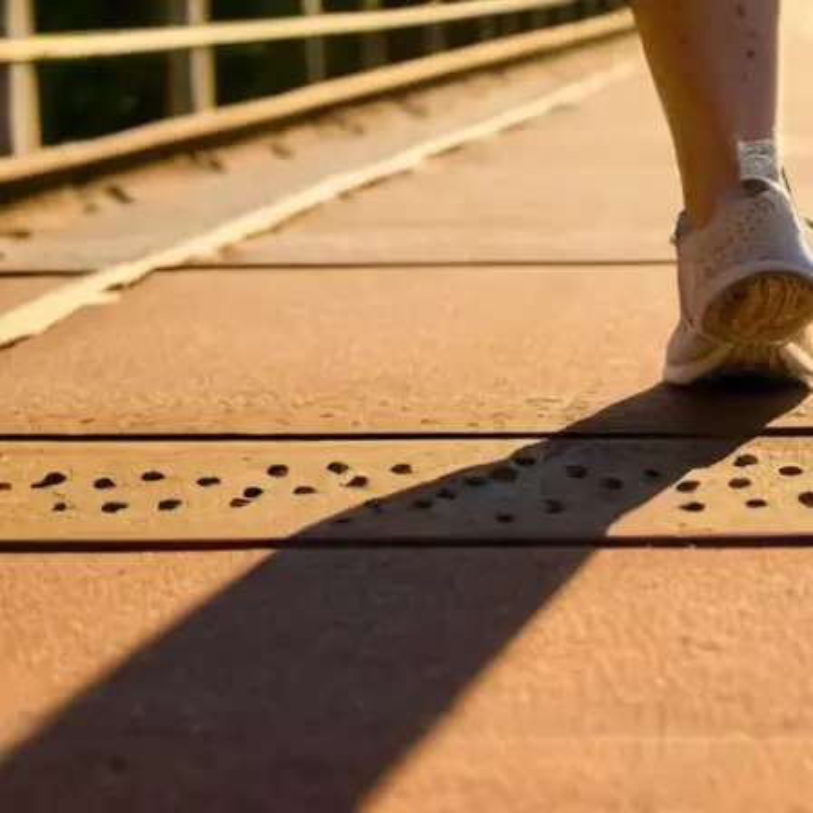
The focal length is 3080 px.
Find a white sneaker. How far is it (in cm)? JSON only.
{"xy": [748, 291], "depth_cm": 196.0}
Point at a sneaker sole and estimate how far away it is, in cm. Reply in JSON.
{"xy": [741, 369], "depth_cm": 209.9}
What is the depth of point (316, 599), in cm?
165.3
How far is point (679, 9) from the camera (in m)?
1.995
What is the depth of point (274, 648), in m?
1.586
